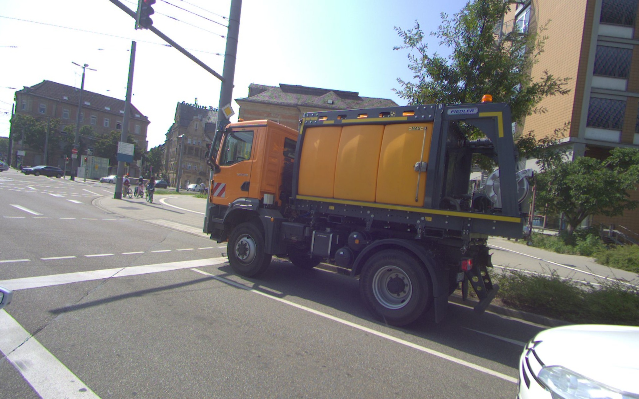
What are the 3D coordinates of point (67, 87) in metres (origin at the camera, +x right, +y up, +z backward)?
(-59.06, 26.97, -76.38)

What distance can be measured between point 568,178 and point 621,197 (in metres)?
2.72

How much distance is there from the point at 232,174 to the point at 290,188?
1.24 meters

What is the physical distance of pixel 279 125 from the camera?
21.9 ft

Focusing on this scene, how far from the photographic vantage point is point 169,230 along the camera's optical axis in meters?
11.7

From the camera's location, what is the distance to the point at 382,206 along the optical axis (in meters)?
4.83

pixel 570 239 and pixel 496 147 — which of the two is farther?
pixel 570 239

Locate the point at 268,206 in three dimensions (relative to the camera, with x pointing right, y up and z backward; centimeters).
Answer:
(-100, 4, -629)

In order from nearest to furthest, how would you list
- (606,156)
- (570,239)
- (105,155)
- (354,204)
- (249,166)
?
(354,204) → (249,166) → (570,239) → (606,156) → (105,155)

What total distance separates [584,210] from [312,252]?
21619 mm

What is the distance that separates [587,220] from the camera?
25.8 m

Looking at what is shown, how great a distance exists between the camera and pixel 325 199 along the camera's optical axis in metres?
5.38

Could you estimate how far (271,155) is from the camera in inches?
254

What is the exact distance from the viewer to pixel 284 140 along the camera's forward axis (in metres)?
6.75

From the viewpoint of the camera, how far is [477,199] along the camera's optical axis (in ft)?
20.1

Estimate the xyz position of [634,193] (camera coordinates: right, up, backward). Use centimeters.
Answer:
(2136, 98, -2238)

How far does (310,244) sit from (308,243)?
275 millimetres

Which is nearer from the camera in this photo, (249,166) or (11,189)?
(249,166)

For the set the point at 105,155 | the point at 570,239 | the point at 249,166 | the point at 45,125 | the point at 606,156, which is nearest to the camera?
the point at 249,166

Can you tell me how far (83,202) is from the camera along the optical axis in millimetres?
17514

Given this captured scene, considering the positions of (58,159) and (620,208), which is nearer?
(620,208)

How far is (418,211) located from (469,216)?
2.14ft

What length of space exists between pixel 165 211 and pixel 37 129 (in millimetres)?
65248
